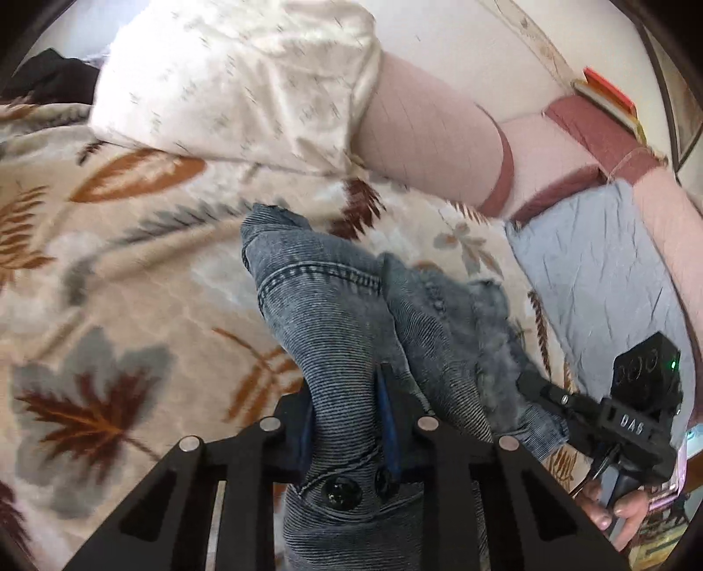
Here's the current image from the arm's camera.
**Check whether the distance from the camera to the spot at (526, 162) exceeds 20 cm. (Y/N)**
Y

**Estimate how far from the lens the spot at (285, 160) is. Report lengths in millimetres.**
288 mm

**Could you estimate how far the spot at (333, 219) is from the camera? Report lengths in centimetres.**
27.8 cm

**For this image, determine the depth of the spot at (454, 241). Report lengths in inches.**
15.4 in

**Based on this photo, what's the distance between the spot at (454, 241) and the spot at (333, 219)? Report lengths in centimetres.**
21.4 cm

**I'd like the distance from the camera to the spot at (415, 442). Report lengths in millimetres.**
73 mm

